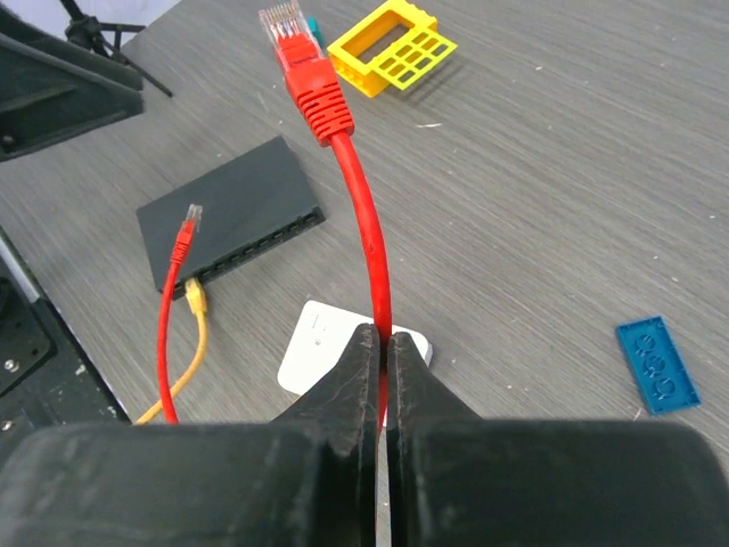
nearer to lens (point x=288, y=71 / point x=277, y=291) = point x=288, y=71
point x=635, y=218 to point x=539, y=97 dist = 152 mm
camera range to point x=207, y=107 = 561 mm
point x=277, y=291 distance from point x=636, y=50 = 405 mm
